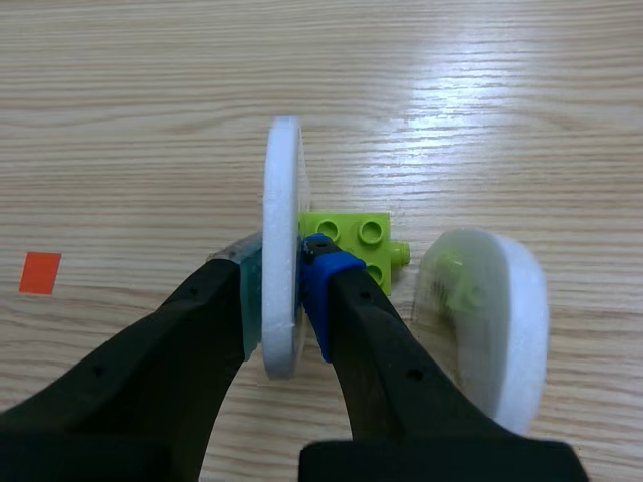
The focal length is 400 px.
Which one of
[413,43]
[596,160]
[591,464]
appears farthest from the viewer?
[413,43]

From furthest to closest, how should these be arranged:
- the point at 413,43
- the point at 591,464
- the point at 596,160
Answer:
the point at 413,43
the point at 596,160
the point at 591,464

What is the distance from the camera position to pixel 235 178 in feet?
0.617

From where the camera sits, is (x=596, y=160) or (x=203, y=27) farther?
(x=203, y=27)

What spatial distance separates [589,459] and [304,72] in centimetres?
20.6

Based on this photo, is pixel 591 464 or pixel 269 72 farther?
pixel 269 72

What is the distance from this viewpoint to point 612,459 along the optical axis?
148 mm

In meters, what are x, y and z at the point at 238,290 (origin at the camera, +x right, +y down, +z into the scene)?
(-0.023, 0.013, 0.101)

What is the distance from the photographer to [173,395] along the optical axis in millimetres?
73

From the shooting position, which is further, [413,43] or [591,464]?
[413,43]

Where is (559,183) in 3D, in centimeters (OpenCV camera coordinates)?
(10.1, -2.4, 16.9)

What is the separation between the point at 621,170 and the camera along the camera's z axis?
16.7 centimetres

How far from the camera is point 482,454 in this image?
0.042 meters

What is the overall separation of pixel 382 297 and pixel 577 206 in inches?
4.95

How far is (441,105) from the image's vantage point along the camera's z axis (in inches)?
7.20

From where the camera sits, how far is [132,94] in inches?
8.01

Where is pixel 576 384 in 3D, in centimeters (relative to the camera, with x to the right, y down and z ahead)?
(9.9, 5.8, 15.4)

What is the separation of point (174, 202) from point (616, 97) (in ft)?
0.685

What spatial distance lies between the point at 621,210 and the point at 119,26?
265 millimetres

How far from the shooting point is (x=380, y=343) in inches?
2.74

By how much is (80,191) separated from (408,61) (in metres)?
0.175

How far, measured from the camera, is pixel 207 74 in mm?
200
